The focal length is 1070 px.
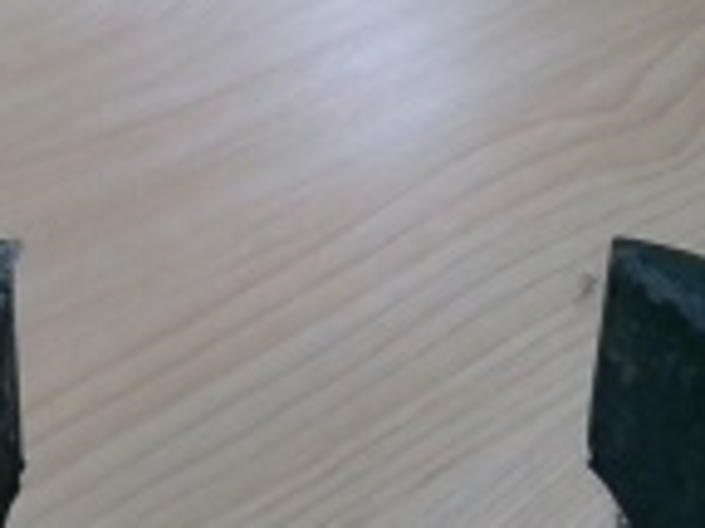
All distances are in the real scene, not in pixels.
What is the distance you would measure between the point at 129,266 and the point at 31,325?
32 millimetres

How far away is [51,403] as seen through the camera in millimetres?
266

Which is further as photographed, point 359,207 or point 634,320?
point 359,207

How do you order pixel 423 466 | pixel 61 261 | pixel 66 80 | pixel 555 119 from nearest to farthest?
pixel 423 466
pixel 61 261
pixel 555 119
pixel 66 80

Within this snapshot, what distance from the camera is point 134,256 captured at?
30.0 centimetres

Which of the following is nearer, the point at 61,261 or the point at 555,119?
the point at 61,261

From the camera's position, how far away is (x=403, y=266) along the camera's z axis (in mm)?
288

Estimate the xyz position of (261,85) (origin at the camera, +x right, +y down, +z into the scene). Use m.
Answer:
(-0.031, -0.059, 0.349)

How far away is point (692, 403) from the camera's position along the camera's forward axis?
90 mm

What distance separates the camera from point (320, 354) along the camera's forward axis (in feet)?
0.89

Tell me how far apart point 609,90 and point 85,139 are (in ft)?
0.53

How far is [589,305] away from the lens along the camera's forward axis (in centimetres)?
27.4

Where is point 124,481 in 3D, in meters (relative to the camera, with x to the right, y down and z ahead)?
(-0.055, 0.052, 0.249)

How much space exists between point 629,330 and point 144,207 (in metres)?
0.23

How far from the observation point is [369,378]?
10.39 inches

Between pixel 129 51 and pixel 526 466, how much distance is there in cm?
21.1

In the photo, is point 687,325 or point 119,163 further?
point 119,163

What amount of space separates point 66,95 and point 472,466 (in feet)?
0.65

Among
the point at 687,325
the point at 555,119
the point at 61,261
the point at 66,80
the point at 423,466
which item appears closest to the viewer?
the point at 687,325

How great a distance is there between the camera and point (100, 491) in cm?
24.7

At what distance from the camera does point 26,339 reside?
0.28 meters

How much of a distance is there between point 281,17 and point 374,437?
180 millimetres

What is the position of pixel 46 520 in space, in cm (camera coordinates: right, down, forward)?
(-7.2, 6.0, 24.2)
